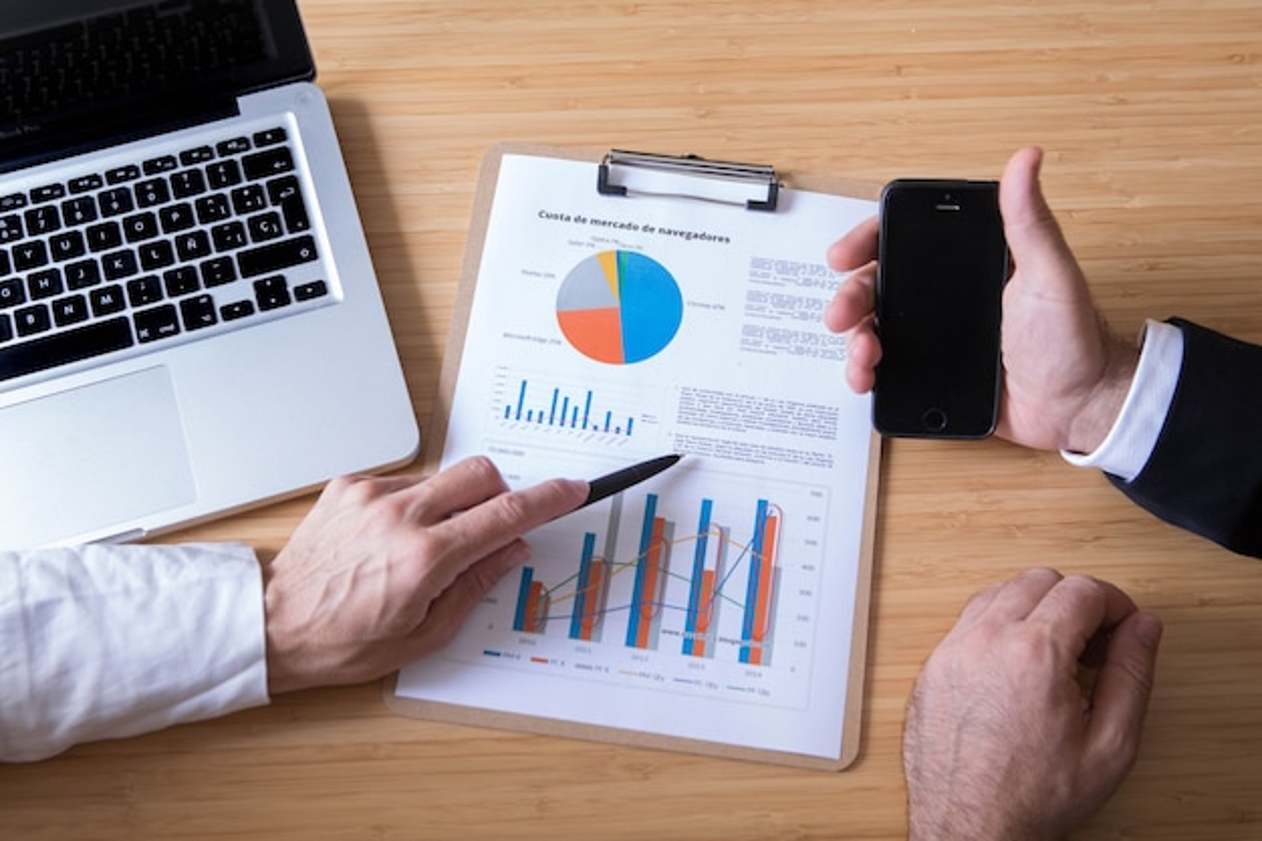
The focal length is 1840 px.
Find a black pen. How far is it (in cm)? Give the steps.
Pixel: (627, 478)
Endpoints: (575, 509), (682, 456)
Size in pixels = √((682 − 575)² + (509 − 456)²) = 119 px
Physical size ≈ 5.8 cm
Depth = focal length × physical size / size in pixels = 1840 × 5.8 / 119 = 89.7 cm
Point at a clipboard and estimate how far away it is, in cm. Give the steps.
Pixel: (619, 434)
Endpoints: (607, 156), (680, 749)
Size in pixels = √((680 − 607)² + (749 − 156)²) = 597 px
Physical size ≈ 29.5 cm
Depth = focal length × physical size / size in pixels = 1840 × 29.5 / 597 = 90.9 cm
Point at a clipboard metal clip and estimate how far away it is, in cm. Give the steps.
Pixel: (694, 174)
Endpoints: (597, 170), (779, 188)
Size in pixels = √((779 − 597)² + (188 − 170)²) = 183 px
Physical size ≈ 9.4 cm
Depth = focal length × physical size / size in pixels = 1840 × 9.4 / 183 = 94.5 cm
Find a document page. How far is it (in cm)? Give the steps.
Pixel: (698, 531)
Endpoints: (638, 196), (690, 737)
Size in pixels = √((690 − 638)² + (737 − 196)²) = 543 px
Physical size ≈ 26.8 cm
Depth = focal length × physical size / size in pixels = 1840 × 26.8 / 543 = 90.8 cm
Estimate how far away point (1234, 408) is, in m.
0.881
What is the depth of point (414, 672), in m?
0.874
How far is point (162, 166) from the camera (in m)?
0.919
